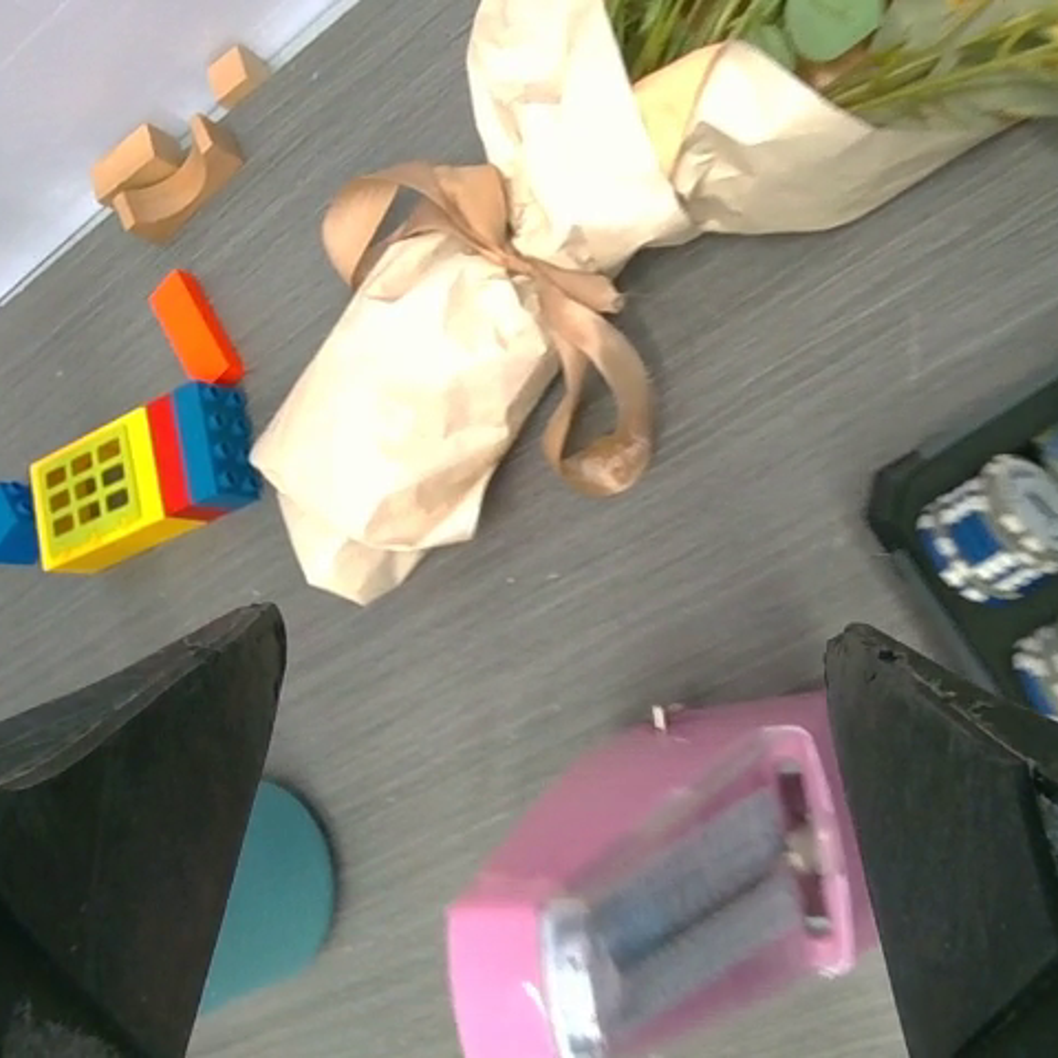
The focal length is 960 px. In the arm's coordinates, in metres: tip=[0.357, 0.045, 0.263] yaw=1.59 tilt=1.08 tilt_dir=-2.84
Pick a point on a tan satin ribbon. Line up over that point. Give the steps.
Tan satin ribbon: pixel (461, 210)
Where the gripper would land: (857, 648)
Gap right in the picture ≈ -0.142 m
Gap up in the picture ≈ 0.181 m
Picture right, in the arm's axes = (cos(yaw), sin(yaw)) = (cos(1.59), sin(1.59)) = (-0.019, 1.000)
Picture up, in the arm's axes = (-sin(yaw), cos(yaw)) = (-1.000, -0.019)
Move = gap right × picture right + gap up × picture up = -0.142 × (-0.019, 1.000) + 0.181 × (-1.000, -0.019) = (-0.178, -0.145) m
New position = tip + move = (0.357, 0.045) + (-0.178, -0.145) = (0.179, -0.100) m
Length of the move = √((-0.178)² + (-0.145)²) = 0.230 m
Lined up already (within 0.02 m)? 0.230 ≥ 0.02, so no
